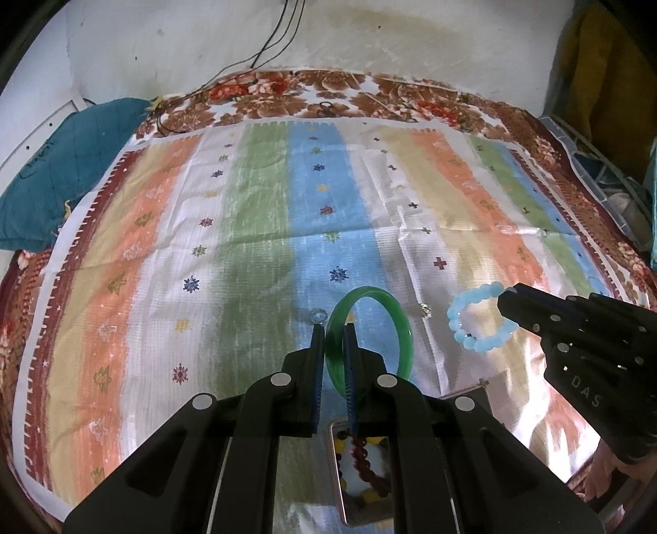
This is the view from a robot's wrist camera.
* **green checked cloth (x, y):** Not in the image
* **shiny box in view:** True
